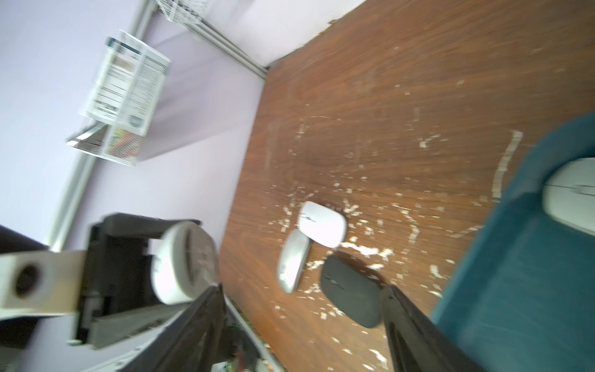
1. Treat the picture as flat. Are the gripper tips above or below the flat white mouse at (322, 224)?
Below.
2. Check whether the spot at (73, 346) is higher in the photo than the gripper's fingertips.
No.
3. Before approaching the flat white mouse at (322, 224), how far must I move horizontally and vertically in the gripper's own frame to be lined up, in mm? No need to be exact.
37 mm right, then 128 mm down.
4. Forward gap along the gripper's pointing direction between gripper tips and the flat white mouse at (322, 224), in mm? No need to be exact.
219 mm.
